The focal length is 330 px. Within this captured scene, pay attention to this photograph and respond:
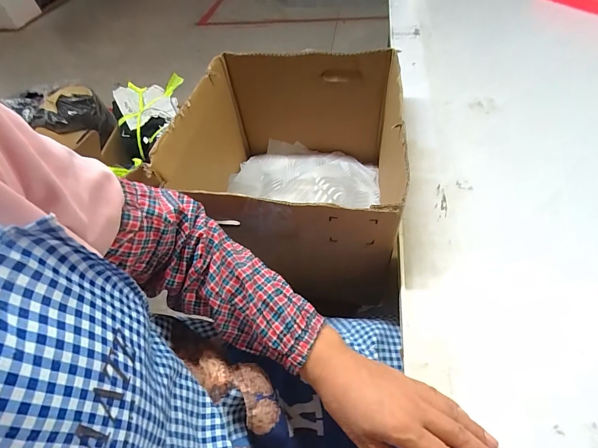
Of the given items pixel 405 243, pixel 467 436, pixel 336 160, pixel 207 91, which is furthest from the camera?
pixel 336 160

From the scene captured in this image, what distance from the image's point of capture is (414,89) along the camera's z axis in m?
0.717

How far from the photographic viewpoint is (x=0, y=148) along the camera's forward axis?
6.93 inches

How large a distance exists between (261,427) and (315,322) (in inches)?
4.74

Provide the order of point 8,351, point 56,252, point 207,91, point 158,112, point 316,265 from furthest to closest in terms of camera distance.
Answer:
1. point 158,112
2. point 207,91
3. point 316,265
4. point 56,252
5. point 8,351

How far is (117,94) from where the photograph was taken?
4.917 ft

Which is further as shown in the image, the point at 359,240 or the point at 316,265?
the point at 316,265

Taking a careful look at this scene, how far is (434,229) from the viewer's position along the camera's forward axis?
18.09 inches

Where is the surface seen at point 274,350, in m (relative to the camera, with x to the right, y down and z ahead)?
(-0.024, 0.124, 0.324)

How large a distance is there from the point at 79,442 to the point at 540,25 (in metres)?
1.056

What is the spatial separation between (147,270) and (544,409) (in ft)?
1.320

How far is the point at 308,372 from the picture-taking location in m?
0.315

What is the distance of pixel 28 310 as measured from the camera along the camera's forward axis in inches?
6.05

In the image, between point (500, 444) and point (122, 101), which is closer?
point (500, 444)

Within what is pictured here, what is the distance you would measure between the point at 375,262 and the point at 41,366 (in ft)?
1.276

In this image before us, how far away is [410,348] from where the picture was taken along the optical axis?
1.199 ft

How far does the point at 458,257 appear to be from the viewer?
1.454ft

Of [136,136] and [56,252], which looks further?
[136,136]

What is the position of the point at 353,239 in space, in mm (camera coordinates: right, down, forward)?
(70, 19, 425)

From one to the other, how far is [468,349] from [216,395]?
0.897 ft

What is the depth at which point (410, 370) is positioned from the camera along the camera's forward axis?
1.149 ft

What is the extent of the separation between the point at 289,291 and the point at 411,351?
0.493 ft

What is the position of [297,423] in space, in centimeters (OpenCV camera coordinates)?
(-0.2, 22.5, 37.6)
